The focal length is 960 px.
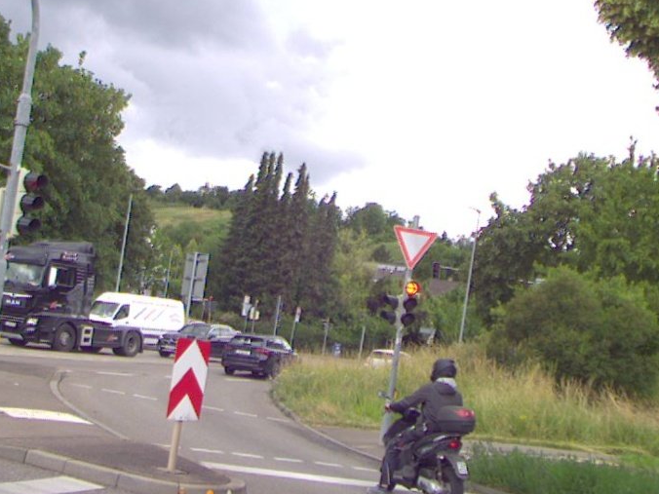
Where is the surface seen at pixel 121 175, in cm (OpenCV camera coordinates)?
(-1414, -462, 6458)

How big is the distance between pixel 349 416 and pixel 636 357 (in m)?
9.39

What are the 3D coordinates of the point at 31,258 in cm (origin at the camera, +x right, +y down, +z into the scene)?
(-1019, 38, 3220)

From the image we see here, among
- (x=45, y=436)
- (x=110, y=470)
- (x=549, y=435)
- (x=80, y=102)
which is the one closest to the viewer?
(x=110, y=470)

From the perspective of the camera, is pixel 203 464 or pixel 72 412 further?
pixel 72 412

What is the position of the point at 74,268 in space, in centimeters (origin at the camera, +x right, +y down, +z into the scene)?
(-896, 71, 3313)

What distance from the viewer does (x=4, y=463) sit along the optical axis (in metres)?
8.69

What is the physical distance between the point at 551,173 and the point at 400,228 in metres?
31.9

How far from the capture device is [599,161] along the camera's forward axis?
156ft

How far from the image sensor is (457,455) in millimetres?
10529

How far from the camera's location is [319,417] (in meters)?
20.8

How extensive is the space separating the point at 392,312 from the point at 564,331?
176 feet

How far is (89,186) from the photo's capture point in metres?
61.8

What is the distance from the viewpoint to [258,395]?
81.6ft

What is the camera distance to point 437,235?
59.7 feet

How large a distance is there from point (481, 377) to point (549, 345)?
2194 millimetres

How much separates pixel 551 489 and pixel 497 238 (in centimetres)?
3269

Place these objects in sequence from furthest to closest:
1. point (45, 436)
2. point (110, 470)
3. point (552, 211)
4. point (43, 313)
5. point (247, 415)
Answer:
point (552, 211), point (43, 313), point (247, 415), point (45, 436), point (110, 470)

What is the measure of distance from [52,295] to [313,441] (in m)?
17.0

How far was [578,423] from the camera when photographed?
23.5 meters

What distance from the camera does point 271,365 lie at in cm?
3144

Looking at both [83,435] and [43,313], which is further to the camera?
[43,313]

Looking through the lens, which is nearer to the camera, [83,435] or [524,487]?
[83,435]
